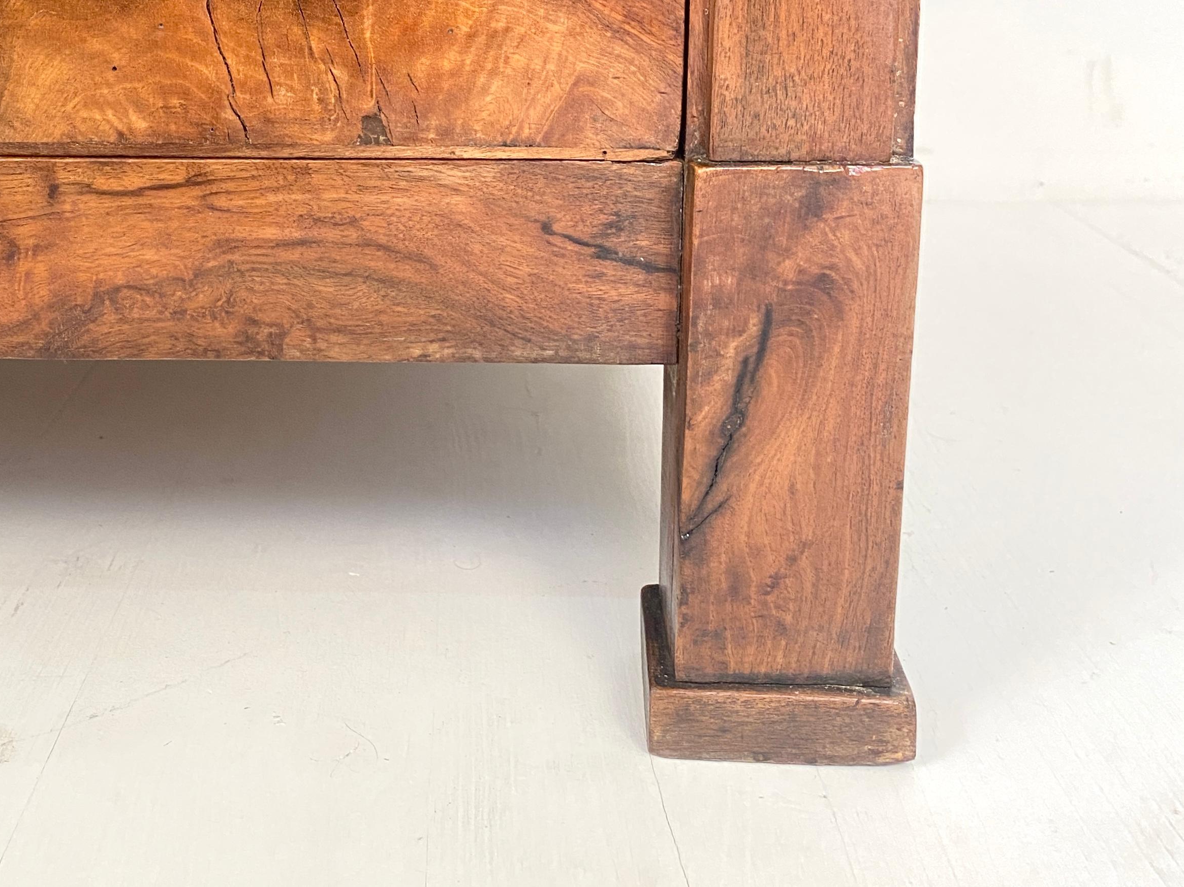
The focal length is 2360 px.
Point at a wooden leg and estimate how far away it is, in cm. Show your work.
Location: (787, 470)
Edge pixels: (769, 758), (801, 165)
Size in pixels = √((801 − 769)² + (758 − 165)²) = 594 px
Actual size ≈ 17.5 cm
Depth = focal length × actual size ÷ size in pixels = 2360 × 17.5 ÷ 594 = 69.5 cm
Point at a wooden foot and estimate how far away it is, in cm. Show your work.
Location: (772, 714)
Edge pixels: (647, 693), (912, 738)
Size in pixels = √((912 − 647)² + (738 − 693)²) = 269 px
Actual size ≈ 7.9 cm
Depth = focal length × actual size ÷ size in pixels = 2360 × 7.9 ÷ 269 = 69.3 cm
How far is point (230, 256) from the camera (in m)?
0.71
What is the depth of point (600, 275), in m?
0.71
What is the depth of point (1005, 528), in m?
0.85
